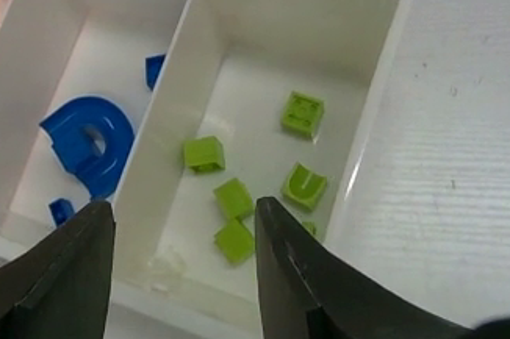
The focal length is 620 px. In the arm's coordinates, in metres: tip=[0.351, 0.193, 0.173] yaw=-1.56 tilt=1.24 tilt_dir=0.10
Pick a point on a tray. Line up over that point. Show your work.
Tray: pixel (390, 2)
Going straight down, the gripper lands at: (282, 281)
Error right in the image ~ 0.058 m
Error up in the image ~ 0.084 m
Image right, in the arm's axes = (cos(yaw), sin(yaw)) = (cos(-1.56), sin(-1.56)) = (0.011, -1.000)
Image up, in the arm's axes = (-sin(yaw), cos(yaw)) = (1.000, 0.011)
Move = error right * image right + error up * image up = 0.058 * (0.011, -1.000) + 0.084 * (1.000, 0.011) = (0.085, -0.057) m
New position = tip + move = (0.351, 0.193) + (0.085, -0.057) = (0.436, 0.136) m
Length of the move = sqrt(0.085**2 + (-0.057)**2) = 0.102 m
Lined up before the move (within 0.02 m)? 0.102 >= 0.02, so no
